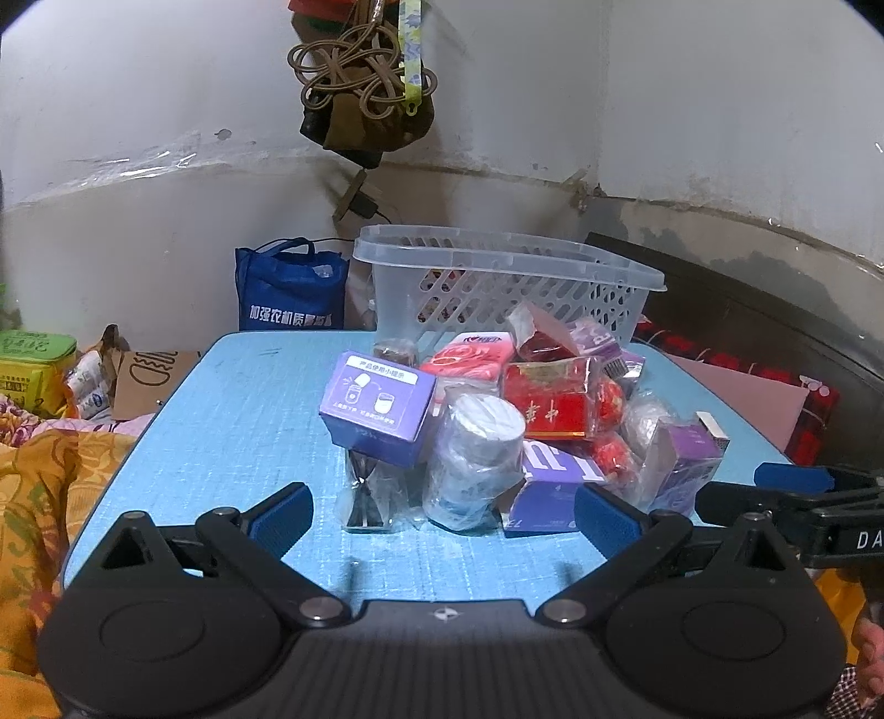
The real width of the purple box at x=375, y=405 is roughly 2.1 in.
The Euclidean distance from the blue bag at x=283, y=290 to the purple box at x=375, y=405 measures 29.5 in.
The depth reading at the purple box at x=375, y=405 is 7.8 in.
